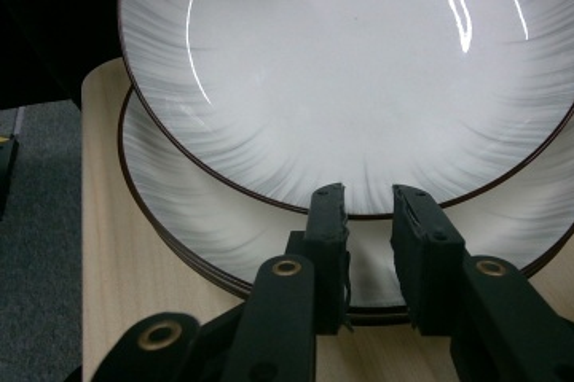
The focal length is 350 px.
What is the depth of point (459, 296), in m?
0.071
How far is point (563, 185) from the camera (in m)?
0.094
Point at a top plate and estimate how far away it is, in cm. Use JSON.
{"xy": [359, 78], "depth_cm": 15.8}
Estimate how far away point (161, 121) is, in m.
0.117
